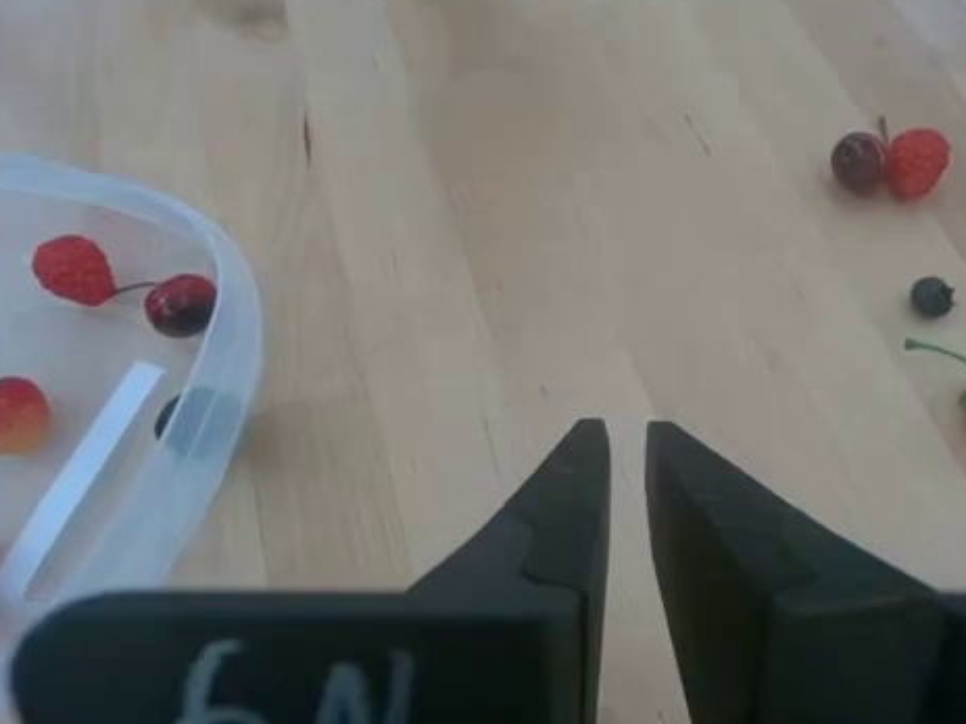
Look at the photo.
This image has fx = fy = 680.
Moving the dark berry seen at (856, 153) away from the photo's centre by pulling: which side is the puller on, left or right?
right
To push the dark berry off the farther of the photo's left and right edges, which side of it do I poke, left or right?
right
